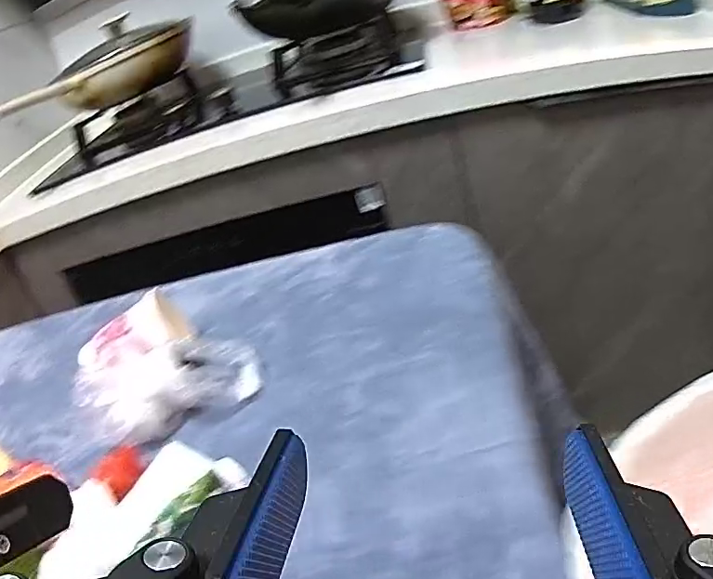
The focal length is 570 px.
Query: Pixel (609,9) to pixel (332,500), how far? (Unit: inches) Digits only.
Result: 41.3
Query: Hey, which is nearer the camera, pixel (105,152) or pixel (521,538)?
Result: pixel (521,538)
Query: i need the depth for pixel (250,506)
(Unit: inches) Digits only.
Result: 3.7
